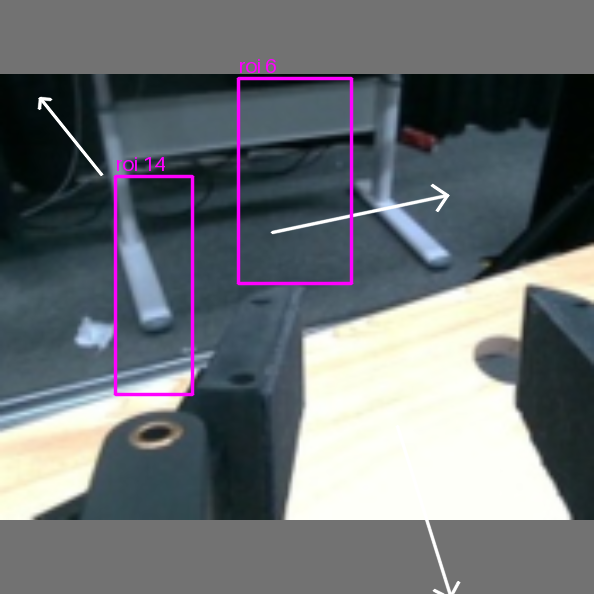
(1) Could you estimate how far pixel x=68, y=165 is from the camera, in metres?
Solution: 1.8 m
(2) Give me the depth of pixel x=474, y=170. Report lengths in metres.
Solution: 2.1 m
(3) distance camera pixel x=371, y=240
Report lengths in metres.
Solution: 1.7 m
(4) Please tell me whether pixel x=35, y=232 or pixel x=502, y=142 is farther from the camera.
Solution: pixel x=502, y=142
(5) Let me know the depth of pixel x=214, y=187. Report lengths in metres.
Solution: 1.9 m
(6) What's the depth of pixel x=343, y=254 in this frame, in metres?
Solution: 1.6 m
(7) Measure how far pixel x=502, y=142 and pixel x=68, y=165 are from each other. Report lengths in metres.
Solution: 1.5 m
